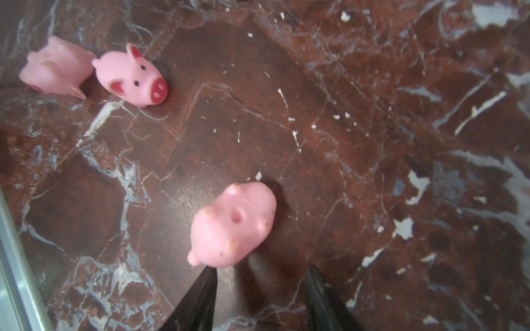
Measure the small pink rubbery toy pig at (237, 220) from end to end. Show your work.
Actual size ≈ 5.4 cm
Endpoints: (188, 261), (272, 192)
Size in the image = √((272 - 188)² + (261 - 192)²) = 109 px
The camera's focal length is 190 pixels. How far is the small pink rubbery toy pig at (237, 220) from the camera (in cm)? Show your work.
Depth = focal length · actual size / size in the image = 190 · 5.4 / 109 = 9.4 cm
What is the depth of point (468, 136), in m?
0.10
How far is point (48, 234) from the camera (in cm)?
14.7
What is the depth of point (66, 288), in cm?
13.6
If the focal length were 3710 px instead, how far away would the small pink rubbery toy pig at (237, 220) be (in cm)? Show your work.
Depth = focal length · actual size / size in the image = 3710 · 5.4 / 109 = 183.8 cm
